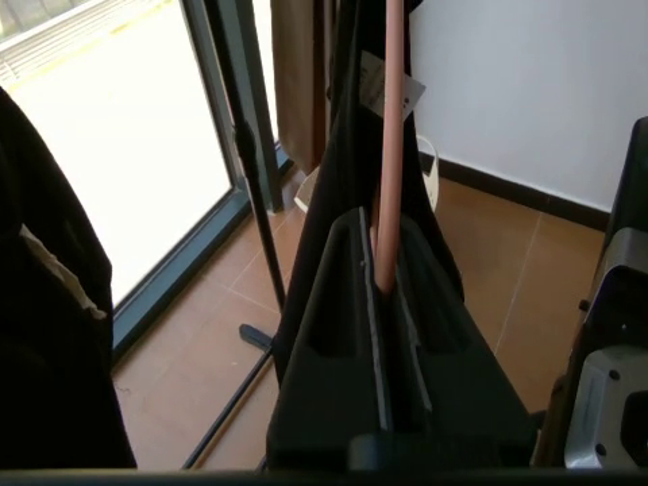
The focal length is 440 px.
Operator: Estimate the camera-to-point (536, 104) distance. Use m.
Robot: 1.24
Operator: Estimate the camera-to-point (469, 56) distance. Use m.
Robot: 1.24
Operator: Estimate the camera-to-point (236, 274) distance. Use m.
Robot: 1.47
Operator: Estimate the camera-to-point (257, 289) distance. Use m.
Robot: 1.42
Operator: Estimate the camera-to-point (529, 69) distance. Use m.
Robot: 1.18
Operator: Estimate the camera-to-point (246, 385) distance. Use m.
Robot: 1.21
